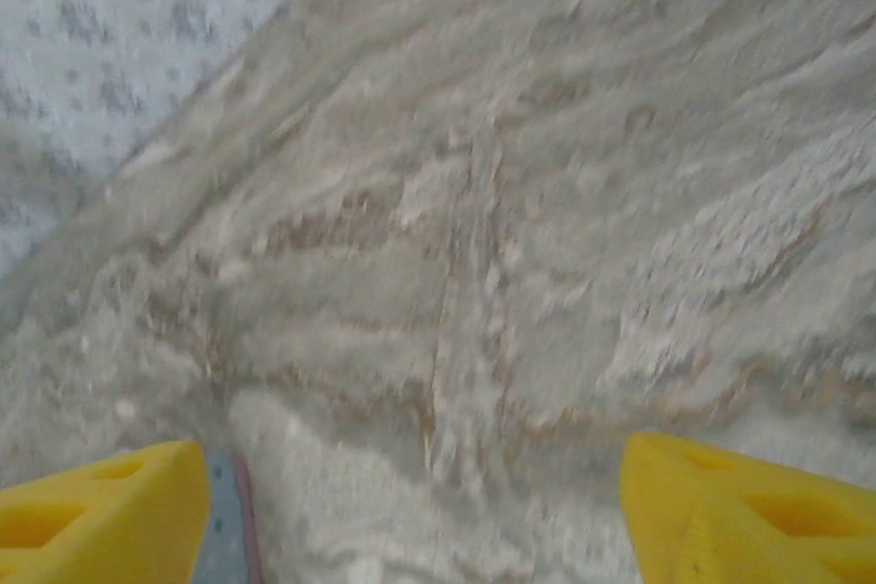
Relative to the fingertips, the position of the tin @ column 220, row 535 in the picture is lower.
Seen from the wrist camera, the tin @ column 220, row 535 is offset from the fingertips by 10.7 cm left.
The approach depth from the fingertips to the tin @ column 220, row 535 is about 15.1 cm.
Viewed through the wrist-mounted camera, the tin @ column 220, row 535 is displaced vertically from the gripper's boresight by 21.6 cm down.
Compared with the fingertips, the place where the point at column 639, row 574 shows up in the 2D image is lower.
